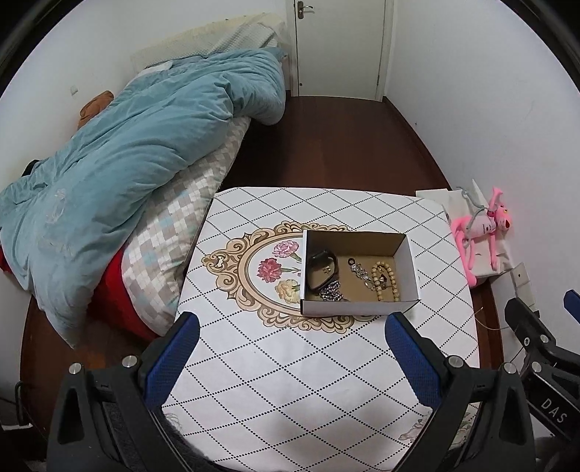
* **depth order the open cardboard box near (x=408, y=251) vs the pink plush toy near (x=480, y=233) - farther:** the pink plush toy
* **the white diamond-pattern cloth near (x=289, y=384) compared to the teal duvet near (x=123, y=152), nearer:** the white diamond-pattern cloth
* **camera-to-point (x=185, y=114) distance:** 47 cm
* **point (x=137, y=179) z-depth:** 38 cm
